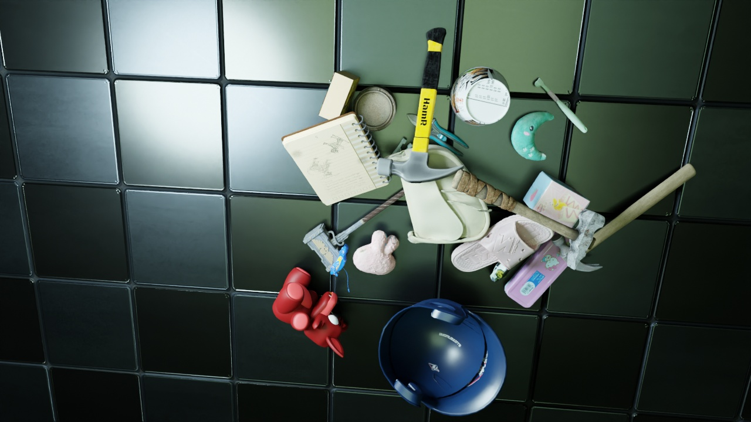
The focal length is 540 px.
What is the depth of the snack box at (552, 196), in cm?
114.3
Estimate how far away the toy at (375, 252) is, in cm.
122.0
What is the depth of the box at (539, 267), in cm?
121.8
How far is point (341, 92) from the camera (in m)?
1.078
